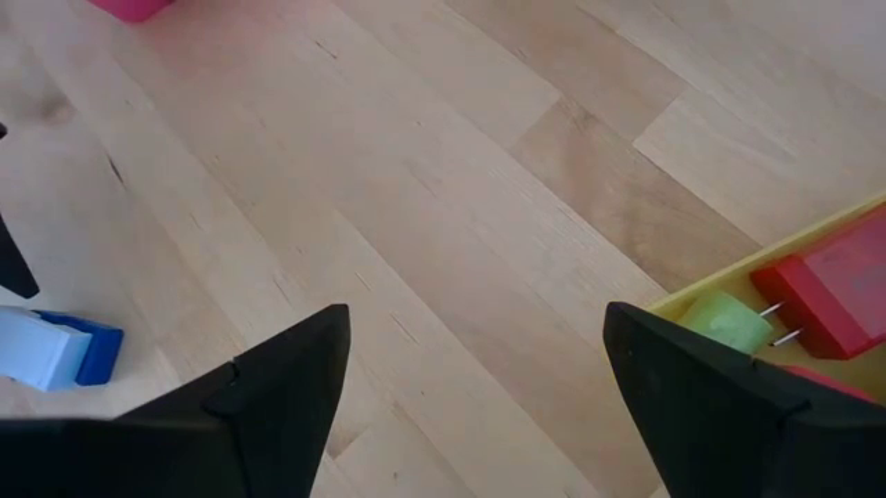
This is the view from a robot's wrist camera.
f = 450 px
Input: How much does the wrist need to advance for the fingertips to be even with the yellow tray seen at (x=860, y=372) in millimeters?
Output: 71
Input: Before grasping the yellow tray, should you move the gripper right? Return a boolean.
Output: True
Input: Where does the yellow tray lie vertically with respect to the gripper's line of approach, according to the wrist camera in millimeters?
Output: down 65
